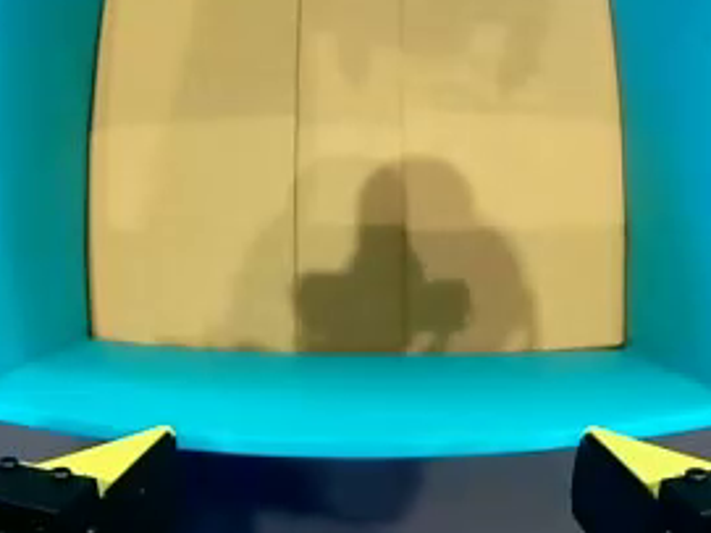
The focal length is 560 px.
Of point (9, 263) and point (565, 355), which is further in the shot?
point (565, 355)

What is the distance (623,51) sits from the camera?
0.312 metres

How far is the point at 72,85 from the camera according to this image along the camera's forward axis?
31.1 centimetres

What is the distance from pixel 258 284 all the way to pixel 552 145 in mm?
204

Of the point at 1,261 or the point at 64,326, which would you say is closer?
the point at 1,261

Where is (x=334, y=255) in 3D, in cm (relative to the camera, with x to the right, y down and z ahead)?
(-1.3, -0.6, 33.9)

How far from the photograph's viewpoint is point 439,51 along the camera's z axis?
32.7cm

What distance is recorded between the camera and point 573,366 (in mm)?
297

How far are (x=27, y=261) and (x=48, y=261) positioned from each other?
0.077 ft

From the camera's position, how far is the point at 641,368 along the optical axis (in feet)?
0.919

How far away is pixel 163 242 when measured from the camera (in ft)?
1.127

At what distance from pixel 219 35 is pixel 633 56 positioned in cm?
26.7

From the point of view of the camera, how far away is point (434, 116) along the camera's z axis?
331 mm

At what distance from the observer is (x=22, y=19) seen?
0.810ft

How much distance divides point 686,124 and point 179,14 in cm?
31.9

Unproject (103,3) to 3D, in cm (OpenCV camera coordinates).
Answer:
(-18.1, -18.2, 33.3)

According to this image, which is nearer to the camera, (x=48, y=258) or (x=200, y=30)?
(x=48, y=258)

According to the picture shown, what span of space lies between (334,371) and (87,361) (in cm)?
14.6

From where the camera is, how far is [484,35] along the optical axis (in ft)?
1.066

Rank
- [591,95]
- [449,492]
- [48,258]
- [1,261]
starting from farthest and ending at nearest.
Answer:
[449,492] > [591,95] > [48,258] > [1,261]

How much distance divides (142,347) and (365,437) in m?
0.192

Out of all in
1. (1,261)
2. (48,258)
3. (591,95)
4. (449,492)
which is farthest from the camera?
(449,492)

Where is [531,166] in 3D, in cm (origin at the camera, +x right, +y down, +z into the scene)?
(11.0, -6.1, 33.0)
